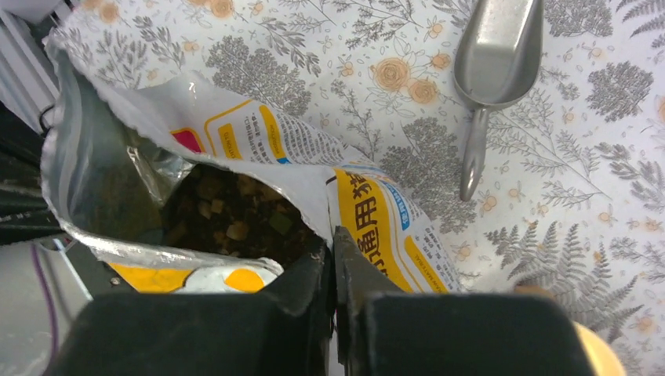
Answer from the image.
**Question:** What depth does the camera see the spot at pixel (395, 89) at (centimetres)?
**Answer:** about 38.6 centimetres

**Question:** Depth comparison between the spot at pixel (469, 265) and the spot at pixel (28, 200): which is farther?
**Answer:** the spot at pixel (469, 265)

**Question:** Need the farther of the spot at pixel (494, 81) and the spot at pixel (128, 348) from the camera.
**Answer:** the spot at pixel (494, 81)

**Question:** How far off is the spot at pixel (377, 32) from whoever took this picture (centimetres)?
**Answer:** about 39.4 centimetres

**Question:** I'd like the distance from the camera to the spot at pixel (646, 27). Use centimetres.
**Answer:** about 34.2 centimetres

